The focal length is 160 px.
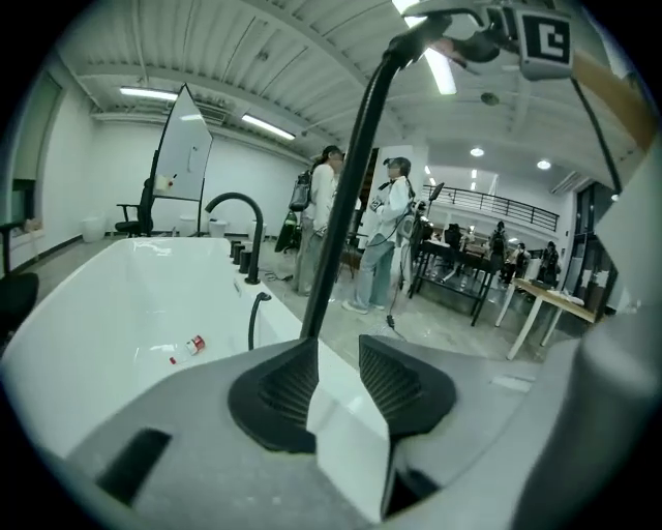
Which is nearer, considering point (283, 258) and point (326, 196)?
point (326, 196)

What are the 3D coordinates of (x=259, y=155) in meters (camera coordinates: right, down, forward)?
(-2.117, -2.876, 3.453)

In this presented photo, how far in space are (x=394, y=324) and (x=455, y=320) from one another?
3.474 ft

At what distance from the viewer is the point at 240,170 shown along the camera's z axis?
3.285 metres

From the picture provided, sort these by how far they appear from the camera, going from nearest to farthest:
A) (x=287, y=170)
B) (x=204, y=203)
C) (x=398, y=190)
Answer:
(x=398, y=190), (x=204, y=203), (x=287, y=170)

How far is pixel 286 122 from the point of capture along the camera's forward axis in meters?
2.545

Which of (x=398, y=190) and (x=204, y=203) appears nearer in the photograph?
(x=398, y=190)

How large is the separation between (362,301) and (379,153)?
3.155 m

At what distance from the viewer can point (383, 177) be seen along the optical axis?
293.3 cm

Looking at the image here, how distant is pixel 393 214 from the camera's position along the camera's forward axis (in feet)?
4.116

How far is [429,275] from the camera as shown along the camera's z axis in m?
2.260

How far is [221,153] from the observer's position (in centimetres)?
279.7

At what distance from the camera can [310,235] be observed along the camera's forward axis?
1.514 meters

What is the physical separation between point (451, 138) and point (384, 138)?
129.5 centimetres

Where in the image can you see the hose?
(348,206)

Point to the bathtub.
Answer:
(94, 311)

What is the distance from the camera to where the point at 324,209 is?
54.45 inches

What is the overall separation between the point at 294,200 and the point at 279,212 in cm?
343.6

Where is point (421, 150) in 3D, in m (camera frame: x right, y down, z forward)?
(1.419, -1.909, 2.133)

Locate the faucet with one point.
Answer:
[254,242]
